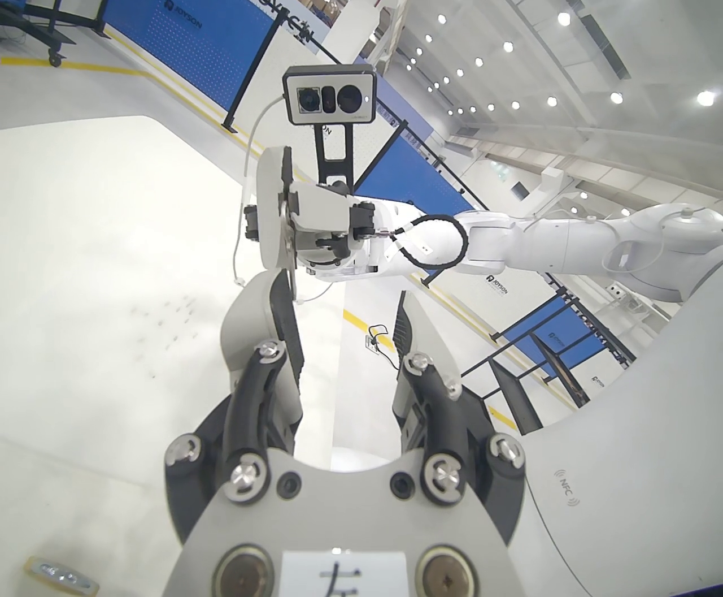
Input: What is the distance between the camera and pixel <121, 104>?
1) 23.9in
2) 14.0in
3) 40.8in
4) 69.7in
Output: 4) 69.7in
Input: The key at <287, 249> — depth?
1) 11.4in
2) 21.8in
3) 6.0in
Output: 3) 6.0in
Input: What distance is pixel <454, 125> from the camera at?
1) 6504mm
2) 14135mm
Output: 1) 6504mm
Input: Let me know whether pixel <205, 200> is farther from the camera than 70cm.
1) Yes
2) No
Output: 2) No
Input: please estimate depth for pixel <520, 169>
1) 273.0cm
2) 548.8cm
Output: 2) 548.8cm
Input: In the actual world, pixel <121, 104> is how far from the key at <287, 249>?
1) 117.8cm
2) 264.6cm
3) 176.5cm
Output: 2) 264.6cm
